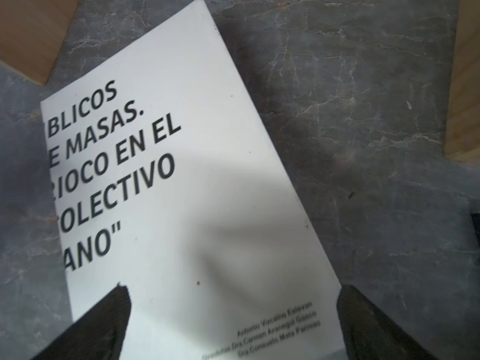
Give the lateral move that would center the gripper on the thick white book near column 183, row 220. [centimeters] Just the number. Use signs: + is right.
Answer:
-2.8
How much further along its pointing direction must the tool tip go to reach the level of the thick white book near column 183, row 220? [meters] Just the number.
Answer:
0.046
